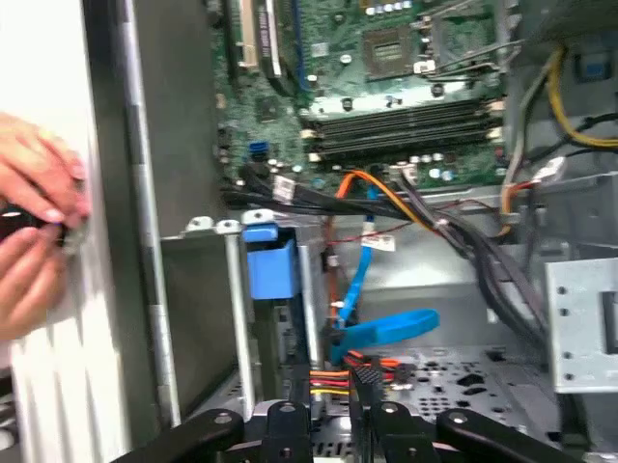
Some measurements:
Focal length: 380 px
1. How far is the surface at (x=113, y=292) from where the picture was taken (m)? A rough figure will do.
0.21 m
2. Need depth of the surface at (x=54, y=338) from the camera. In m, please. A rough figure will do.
0.43 m
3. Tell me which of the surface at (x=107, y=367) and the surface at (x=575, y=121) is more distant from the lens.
the surface at (x=107, y=367)
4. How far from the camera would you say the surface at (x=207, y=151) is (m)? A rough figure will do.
0.32 m
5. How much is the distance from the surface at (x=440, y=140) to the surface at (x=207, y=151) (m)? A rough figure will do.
0.19 m
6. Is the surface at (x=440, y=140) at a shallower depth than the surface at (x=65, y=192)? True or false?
true
